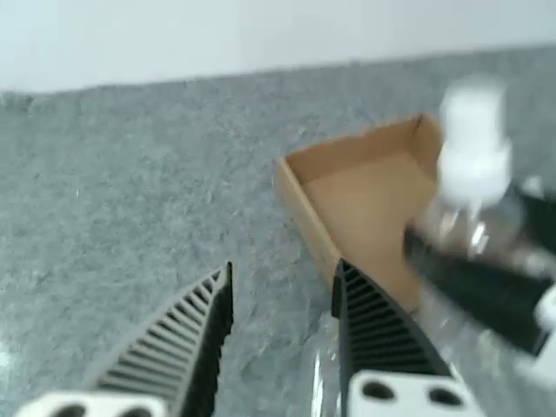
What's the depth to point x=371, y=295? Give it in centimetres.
Somewhere near 11.5 centimetres.

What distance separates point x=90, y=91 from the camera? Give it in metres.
About 0.542 metres.

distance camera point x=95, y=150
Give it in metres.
It's 0.479 metres away.

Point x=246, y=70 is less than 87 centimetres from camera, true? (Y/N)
Y

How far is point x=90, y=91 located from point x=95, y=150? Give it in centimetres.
About 11.7 centimetres apart.

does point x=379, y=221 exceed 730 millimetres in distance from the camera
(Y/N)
N

